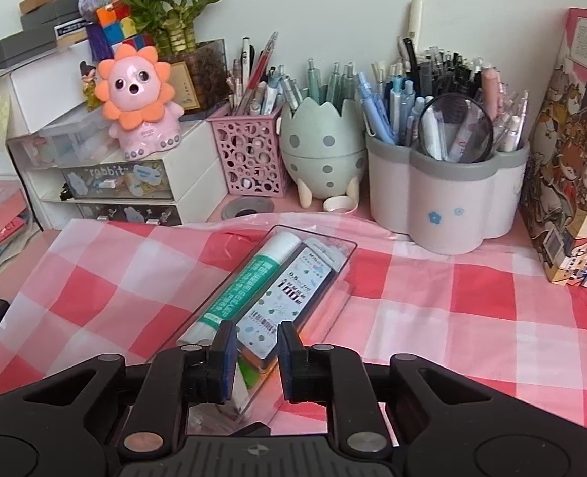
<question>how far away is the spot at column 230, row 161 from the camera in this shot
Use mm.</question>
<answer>419</answer>
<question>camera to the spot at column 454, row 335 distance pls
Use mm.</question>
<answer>249</answer>
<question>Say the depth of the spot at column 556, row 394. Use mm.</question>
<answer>194</answer>
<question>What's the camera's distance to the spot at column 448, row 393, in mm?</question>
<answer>75</answer>
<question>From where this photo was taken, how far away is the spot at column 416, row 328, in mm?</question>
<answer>260</answer>
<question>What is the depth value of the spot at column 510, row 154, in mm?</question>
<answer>266</answer>
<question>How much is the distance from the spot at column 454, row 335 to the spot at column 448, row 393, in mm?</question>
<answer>196</answer>
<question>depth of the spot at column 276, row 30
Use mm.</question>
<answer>367</answer>
